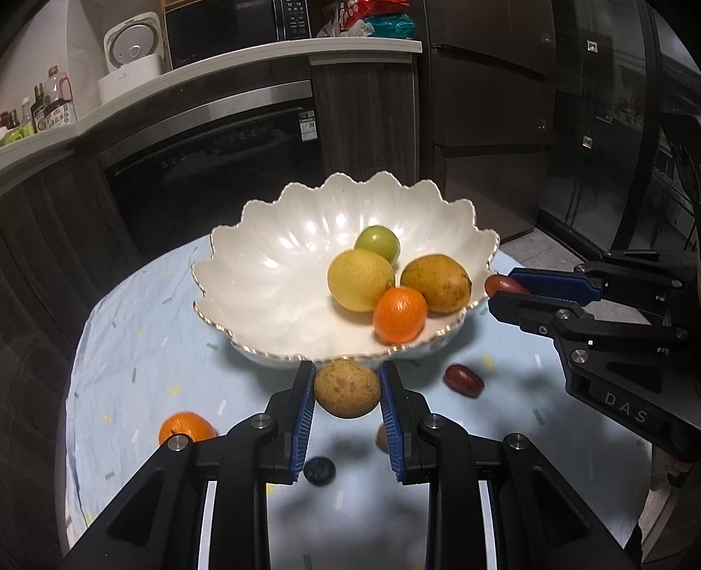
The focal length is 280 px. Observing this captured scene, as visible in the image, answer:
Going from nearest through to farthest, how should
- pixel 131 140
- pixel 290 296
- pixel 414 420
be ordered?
pixel 414 420, pixel 290 296, pixel 131 140

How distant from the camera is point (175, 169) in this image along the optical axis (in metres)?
0.57

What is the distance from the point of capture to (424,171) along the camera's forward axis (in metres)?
0.88

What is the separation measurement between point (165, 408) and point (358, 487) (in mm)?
178

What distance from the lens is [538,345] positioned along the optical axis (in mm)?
209

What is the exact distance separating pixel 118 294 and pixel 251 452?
0.42 m

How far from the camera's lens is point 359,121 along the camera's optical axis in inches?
27.95

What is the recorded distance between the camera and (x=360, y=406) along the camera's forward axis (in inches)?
3.90

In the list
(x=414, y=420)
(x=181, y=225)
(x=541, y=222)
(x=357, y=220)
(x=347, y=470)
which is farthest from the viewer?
(x=541, y=222)

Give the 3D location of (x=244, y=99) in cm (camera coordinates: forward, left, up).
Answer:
(54.8, 25.8, 46.3)

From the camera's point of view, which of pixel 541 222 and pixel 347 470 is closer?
pixel 347 470

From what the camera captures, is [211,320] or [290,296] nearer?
[211,320]

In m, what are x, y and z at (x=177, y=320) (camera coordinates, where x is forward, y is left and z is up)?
(0.275, 0.198, -0.039)

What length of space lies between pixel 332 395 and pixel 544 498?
8.2 centimetres

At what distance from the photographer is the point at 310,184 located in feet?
2.53

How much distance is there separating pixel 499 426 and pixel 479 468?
0.14m

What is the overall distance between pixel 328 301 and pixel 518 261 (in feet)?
3.60

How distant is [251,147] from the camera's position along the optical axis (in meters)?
0.64

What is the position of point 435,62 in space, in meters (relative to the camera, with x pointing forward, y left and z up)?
(0.593, -0.246, 0.643)

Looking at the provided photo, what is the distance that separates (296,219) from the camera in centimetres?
34.9

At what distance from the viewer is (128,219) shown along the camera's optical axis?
0.57 m

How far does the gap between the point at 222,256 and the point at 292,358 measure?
165mm

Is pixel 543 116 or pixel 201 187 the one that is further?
pixel 543 116
